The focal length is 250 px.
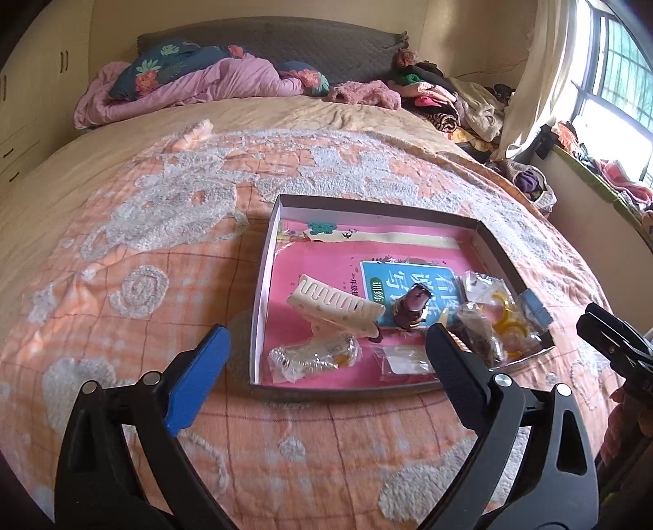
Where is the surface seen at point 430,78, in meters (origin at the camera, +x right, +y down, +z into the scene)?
(0.707, -1.232, 1.262)

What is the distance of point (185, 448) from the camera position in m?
0.118

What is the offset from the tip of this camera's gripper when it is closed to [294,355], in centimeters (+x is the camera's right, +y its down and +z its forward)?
(-2.3, 3.5, 4.4)

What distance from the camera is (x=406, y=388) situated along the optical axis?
0.495 feet

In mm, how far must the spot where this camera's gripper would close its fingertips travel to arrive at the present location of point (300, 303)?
62

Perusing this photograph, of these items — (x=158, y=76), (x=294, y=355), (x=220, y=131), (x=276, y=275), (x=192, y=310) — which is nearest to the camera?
(x=294, y=355)

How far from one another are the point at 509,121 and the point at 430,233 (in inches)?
64.69

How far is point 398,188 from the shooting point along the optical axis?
433mm

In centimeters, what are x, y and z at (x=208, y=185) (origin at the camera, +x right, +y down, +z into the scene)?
(-18.8, -12.0, 36.0)

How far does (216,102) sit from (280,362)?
1262 millimetres

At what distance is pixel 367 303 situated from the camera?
191 millimetres

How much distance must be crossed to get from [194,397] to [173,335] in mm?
148

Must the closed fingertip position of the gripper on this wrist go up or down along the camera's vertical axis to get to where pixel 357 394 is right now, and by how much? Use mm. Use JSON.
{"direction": "down", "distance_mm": 54}

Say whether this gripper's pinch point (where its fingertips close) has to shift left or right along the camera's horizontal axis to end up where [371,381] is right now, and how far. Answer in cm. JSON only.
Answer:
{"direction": "right", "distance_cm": 3.7}

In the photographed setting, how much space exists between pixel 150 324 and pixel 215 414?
10.5cm

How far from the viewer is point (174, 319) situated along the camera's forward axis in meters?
0.195

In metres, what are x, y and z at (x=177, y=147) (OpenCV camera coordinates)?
(-0.337, -0.256, 0.459)

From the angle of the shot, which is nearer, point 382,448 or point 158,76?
point 382,448

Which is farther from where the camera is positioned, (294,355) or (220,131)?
(220,131)

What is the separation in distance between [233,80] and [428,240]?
1254 millimetres

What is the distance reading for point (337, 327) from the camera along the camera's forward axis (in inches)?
7.46

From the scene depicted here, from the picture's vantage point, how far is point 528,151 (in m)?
1.248

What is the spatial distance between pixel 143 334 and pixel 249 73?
1.325 metres

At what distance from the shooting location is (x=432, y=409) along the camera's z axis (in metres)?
0.167

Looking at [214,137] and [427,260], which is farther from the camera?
[214,137]

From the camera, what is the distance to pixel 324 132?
624 millimetres

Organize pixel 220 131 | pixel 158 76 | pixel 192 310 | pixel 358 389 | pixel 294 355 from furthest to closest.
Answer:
pixel 158 76, pixel 220 131, pixel 192 310, pixel 294 355, pixel 358 389
